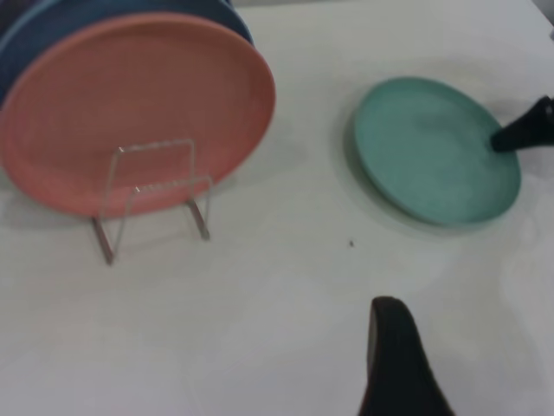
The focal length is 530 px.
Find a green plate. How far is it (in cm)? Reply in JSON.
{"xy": [426, 152], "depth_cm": 59.2}
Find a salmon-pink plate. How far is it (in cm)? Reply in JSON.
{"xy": [144, 78], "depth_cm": 37.7}
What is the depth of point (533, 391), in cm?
48.0
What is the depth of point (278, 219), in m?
0.502
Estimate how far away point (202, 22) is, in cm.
34.4
